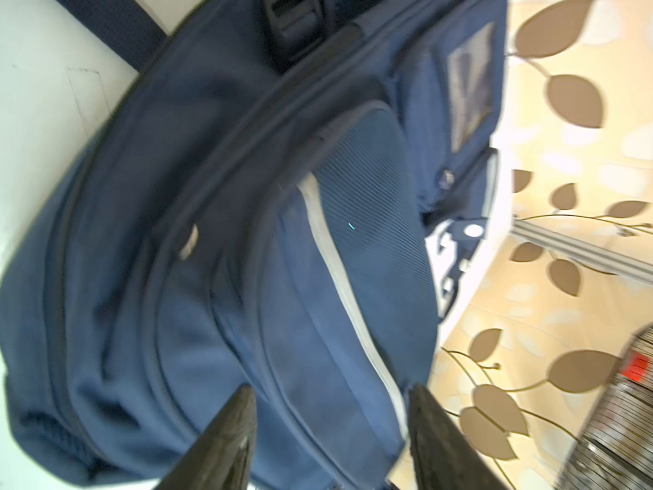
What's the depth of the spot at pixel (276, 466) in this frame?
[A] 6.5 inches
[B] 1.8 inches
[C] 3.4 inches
[A]
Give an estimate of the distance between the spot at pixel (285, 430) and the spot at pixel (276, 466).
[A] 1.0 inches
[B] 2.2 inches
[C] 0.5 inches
[A]
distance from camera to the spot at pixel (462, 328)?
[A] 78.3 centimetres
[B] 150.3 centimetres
[A]
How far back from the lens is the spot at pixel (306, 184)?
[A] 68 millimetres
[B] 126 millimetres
[B]
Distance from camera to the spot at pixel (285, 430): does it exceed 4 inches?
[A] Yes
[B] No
[A]
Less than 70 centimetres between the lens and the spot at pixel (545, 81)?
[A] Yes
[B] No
[A]
